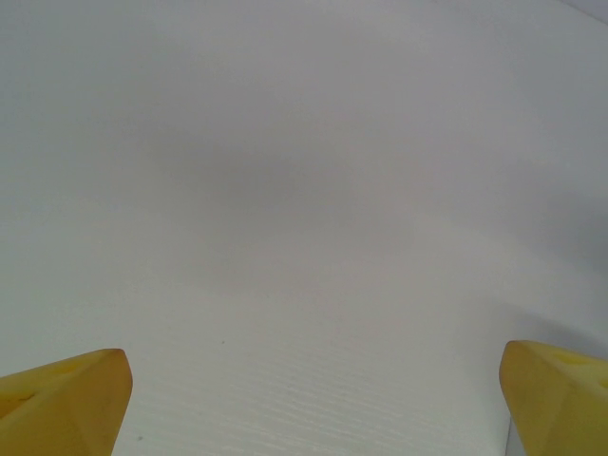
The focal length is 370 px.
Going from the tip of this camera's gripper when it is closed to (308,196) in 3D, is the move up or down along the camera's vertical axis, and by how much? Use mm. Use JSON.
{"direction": "up", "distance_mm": 58}

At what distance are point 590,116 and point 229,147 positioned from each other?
1.248 ft

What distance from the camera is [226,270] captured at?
0.797 feet

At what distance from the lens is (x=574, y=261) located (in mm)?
329

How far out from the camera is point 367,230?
27.9 centimetres

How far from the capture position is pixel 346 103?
304 mm

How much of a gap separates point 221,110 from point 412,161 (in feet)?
0.517

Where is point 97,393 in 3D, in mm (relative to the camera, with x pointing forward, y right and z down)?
(82, -45, 37)

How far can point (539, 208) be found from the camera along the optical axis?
13.14 inches

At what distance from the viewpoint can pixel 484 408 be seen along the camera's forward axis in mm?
268

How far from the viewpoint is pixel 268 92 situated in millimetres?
287

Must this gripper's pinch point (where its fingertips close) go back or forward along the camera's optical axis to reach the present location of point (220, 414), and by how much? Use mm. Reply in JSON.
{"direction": "forward", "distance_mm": 127}

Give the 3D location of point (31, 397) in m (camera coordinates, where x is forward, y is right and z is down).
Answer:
(0.070, -0.051, 0.032)

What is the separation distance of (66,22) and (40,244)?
15.8 cm

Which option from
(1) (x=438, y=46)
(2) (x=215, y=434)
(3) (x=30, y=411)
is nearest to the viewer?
(3) (x=30, y=411)

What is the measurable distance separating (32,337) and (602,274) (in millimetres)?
443

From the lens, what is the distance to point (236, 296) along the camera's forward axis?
0.240m

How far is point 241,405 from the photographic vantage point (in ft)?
0.736

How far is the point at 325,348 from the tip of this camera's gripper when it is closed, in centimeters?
16.2

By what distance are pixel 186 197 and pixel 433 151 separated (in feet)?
0.677

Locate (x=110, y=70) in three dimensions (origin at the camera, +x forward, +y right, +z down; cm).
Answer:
(25.6, -13.2, -10.9)

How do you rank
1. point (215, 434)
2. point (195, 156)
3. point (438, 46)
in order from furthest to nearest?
1. point (438, 46)
2. point (195, 156)
3. point (215, 434)

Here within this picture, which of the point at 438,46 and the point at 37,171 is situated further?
the point at 438,46

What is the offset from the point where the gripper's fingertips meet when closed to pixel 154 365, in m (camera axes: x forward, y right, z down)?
(0.124, -0.088, 0.046)

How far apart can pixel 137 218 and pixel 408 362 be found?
20.8 cm

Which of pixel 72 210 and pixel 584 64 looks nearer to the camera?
pixel 72 210

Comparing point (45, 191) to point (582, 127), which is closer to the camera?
point (45, 191)
